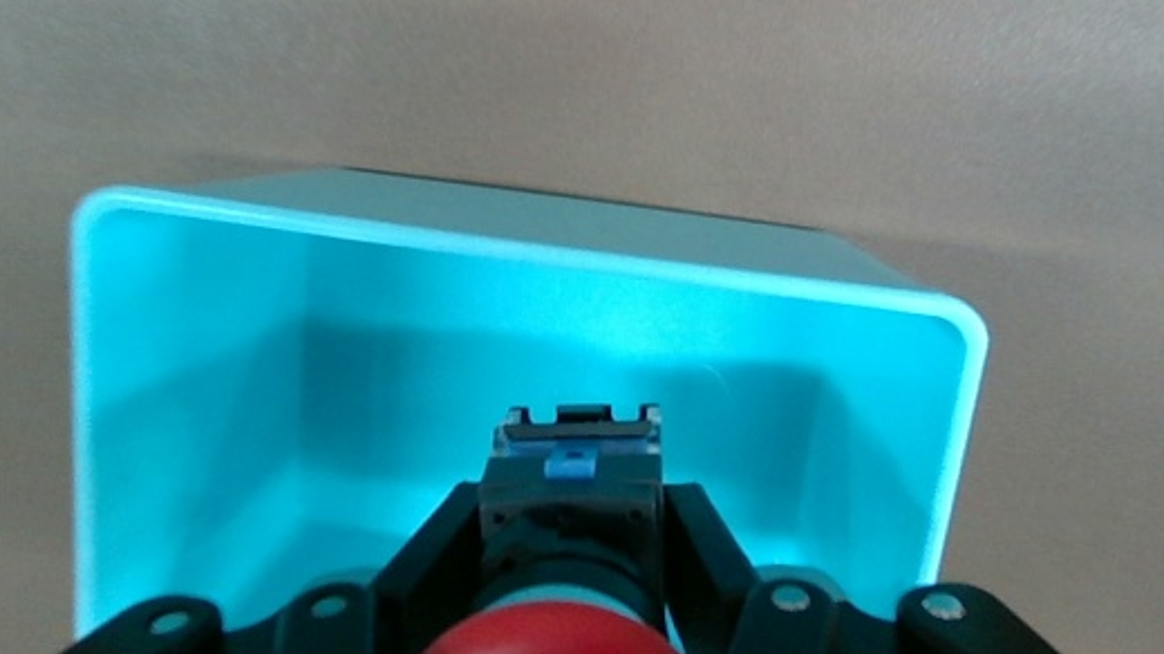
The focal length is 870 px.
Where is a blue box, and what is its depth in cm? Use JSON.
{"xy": [303, 346], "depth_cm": 21.6}
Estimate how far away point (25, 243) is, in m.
0.214
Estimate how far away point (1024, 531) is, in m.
0.217
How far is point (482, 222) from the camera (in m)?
0.154
